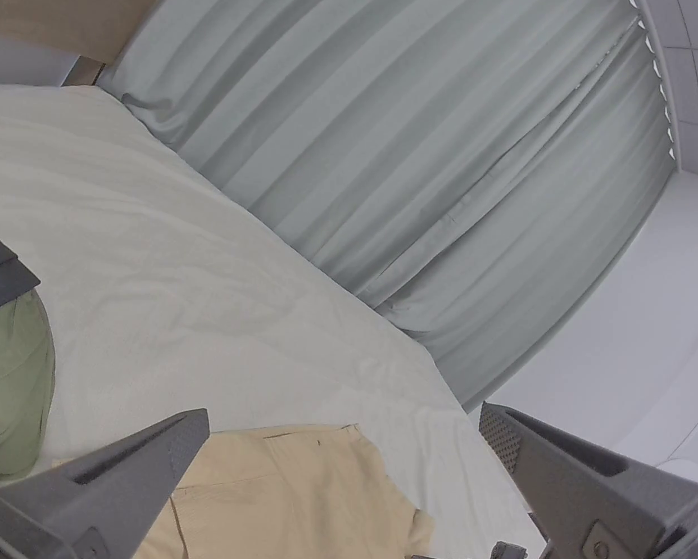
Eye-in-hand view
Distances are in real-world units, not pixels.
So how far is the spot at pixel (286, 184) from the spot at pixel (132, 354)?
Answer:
About 91.4 cm
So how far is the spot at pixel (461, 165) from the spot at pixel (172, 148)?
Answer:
About 116.7 cm
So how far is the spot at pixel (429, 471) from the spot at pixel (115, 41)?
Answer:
About 150.4 cm
